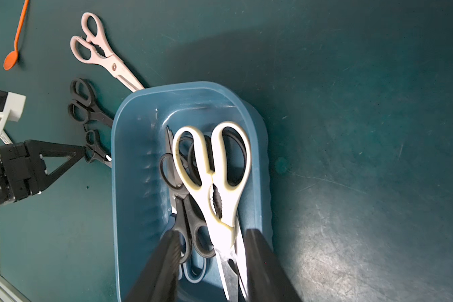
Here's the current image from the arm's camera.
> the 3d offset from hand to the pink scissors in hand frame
13.9 centimetres left, then 0.9 centimetres up, then 27.3 centimetres forward
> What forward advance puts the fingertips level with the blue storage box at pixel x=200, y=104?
Around 18.2 centimetres
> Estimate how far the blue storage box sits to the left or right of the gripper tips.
0.4 centimetres left
